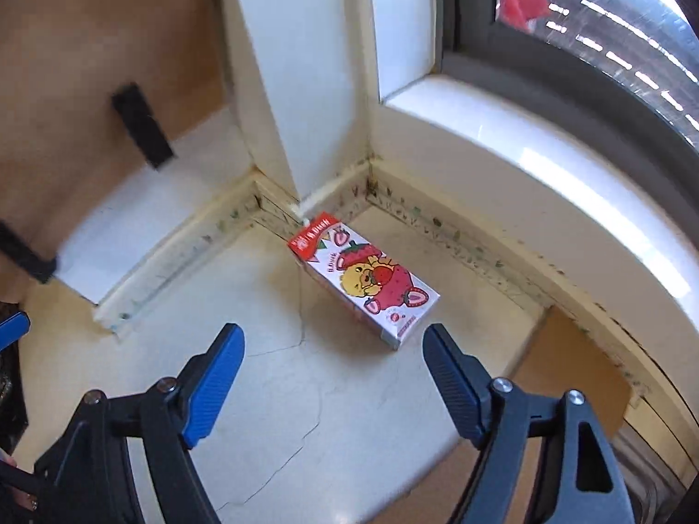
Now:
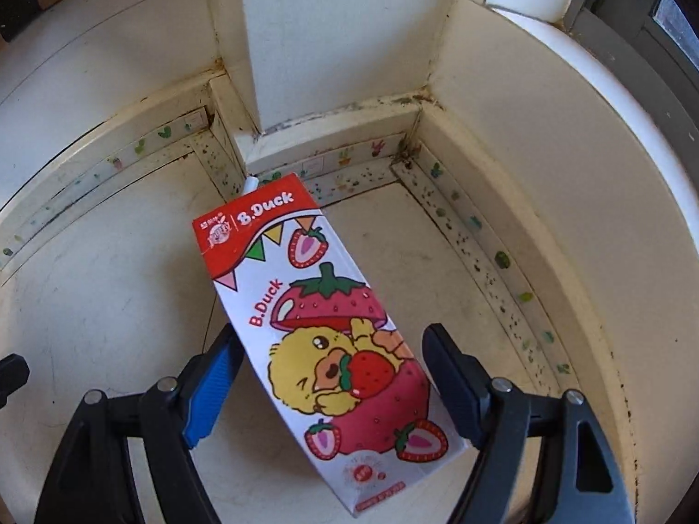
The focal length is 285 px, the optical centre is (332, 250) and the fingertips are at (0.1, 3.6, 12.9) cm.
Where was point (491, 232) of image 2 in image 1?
[426, 211]
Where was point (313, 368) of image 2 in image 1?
[359, 279]
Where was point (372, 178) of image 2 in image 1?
[358, 207]
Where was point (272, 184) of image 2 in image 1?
[315, 220]
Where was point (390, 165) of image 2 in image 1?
[366, 197]
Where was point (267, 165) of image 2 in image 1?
[309, 214]
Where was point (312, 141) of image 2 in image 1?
[325, 198]
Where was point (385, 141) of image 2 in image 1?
[358, 185]
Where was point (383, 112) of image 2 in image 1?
[353, 172]
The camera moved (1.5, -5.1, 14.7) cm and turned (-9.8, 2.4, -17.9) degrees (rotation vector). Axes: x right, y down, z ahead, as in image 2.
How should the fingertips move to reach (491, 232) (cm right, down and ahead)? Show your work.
In image 1: (426, 211)
Lens distortion: too large to triangulate
Depth ≈ 14.6 cm
Right of the camera ≈ 9.2 cm
Down from the camera ≈ -1.1 cm
From the fingertips = (right, down, depth) - fingertips = (9.2, -1.1, 14.6) - (0.1, 3.6, 12.9) = (9.1, -4.7, 1.7) cm
Would closing now pinch that exact spot? no
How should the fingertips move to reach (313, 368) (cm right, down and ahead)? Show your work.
In image 1: (359, 279)
Lens distortion: small
Without the rotation = (359, 279) rotated by (9.8, -2.4, 17.9) degrees = (344, 236)
Disparity in y = 236 - 368 = -132 px
Pixels from centre = 236 - 250 = -14 px
Depth = (focal length × move down - pixels from centre × move ahead) / disparity = (285 × (-5.1) - (-14) × 14.7) / (-132) = (-1453.5 - (-205.8)) / (-132) = -1247.7 / (-132) = 9.5 cm
Right of the camera ≈ -0.7 cm
Down from the camera ≈ 4.1 cm
From the fingertips = (right, down, depth) - fingertips = (-0.7, 4.1, 9.5) - (0.1, 3.6, 12.9) = (-0.8, 0.5, -3.4) cm
Would closing now pinch that exact spot? maybe
